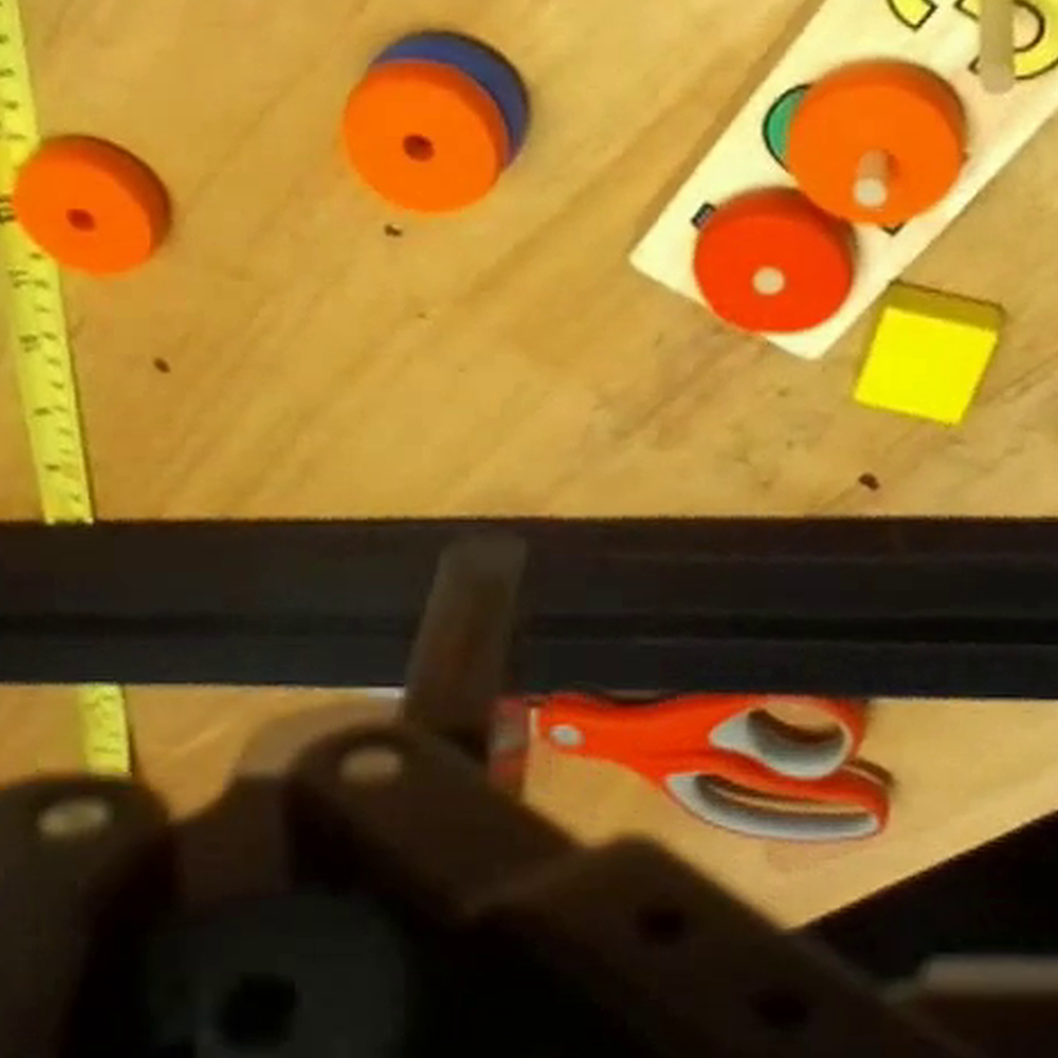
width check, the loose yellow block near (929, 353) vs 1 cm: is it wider Yes
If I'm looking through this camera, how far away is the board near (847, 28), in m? 0.341
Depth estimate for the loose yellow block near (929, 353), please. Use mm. 402
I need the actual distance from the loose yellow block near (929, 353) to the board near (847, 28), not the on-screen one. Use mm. 93
